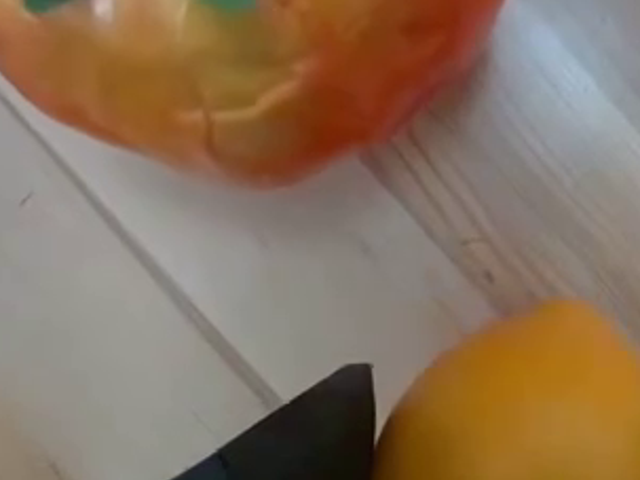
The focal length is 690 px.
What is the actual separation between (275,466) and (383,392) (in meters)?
0.067

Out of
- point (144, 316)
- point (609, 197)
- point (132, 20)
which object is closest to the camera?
point (132, 20)

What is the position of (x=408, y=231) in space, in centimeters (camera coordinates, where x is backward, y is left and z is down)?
(-13.5, -1.8, -0.2)

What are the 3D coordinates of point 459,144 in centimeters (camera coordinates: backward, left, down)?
(-13.2, -2.7, -1.8)

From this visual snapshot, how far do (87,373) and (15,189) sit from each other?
39 mm

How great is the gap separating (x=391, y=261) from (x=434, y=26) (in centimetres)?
5.7

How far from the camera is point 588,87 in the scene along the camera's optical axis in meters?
0.126

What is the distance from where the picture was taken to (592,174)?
12.6cm

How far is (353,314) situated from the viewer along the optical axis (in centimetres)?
13.8

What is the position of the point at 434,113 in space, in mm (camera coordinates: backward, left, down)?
(-133, -22, -24)

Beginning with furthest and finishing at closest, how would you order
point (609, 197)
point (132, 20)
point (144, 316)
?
point (144, 316) > point (609, 197) > point (132, 20)

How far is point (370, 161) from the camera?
13.6cm

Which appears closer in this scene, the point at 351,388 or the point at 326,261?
the point at 351,388

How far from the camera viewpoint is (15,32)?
0.094 m

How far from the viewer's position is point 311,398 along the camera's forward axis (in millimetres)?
92

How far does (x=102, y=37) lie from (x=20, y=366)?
90 mm

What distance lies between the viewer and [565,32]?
127mm

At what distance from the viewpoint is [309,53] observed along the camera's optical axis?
8.5 centimetres

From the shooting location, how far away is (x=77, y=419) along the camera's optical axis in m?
0.153

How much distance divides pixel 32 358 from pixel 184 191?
47mm

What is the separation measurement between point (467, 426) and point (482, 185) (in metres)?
0.056

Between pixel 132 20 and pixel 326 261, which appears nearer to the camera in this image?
pixel 132 20
